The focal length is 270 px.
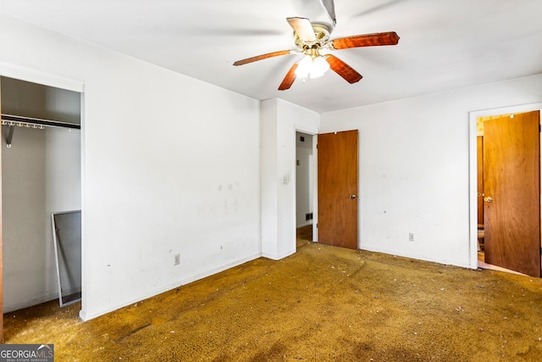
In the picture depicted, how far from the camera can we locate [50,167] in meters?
2.65

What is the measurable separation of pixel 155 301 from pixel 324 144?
3.45m

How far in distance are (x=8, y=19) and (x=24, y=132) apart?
100 centimetres

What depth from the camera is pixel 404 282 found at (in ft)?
10.2

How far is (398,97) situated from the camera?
3965 mm

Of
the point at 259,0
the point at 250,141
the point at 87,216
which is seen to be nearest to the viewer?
the point at 259,0

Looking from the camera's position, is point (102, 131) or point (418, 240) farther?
point (418, 240)

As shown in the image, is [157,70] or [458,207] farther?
[458,207]

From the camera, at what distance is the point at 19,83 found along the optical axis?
2.51 meters

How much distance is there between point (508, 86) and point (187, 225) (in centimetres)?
415

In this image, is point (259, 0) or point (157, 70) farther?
point (157, 70)

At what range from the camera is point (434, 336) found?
2.09 m

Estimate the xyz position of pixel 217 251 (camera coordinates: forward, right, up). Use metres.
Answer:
(3.45, -0.68, -0.89)

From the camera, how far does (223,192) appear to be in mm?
3525

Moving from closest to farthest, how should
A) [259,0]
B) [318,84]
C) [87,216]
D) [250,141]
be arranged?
[259,0], [87,216], [318,84], [250,141]

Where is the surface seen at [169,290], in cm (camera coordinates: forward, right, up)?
(292, -108, -117)

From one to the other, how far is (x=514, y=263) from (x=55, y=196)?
525 centimetres

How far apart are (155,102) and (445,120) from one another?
12.0ft

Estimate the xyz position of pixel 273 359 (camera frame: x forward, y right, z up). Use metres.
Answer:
(1.84, 0.02, -1.20)

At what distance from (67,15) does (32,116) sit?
1.16 metres

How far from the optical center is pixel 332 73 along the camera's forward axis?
116 inches

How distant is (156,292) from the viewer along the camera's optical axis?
9.23 feet

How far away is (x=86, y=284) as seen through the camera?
7.66 feet
